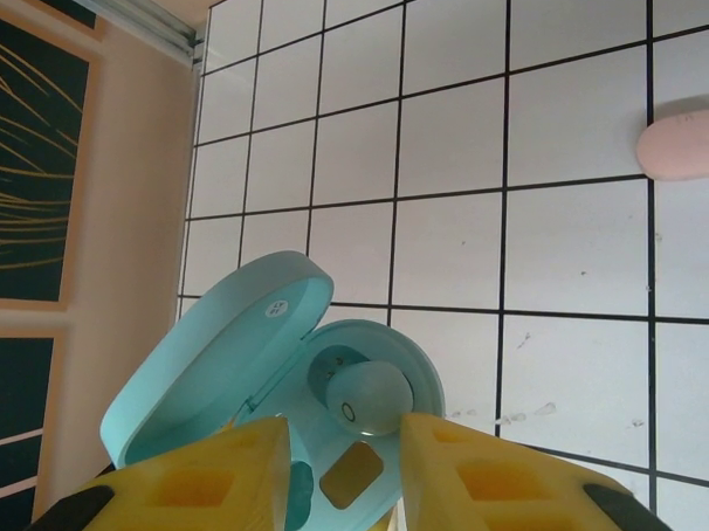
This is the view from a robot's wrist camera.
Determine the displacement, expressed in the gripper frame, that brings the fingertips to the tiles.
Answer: That's 17.9 cm to the right, 1.4 cm up and 29.9 cm forward.
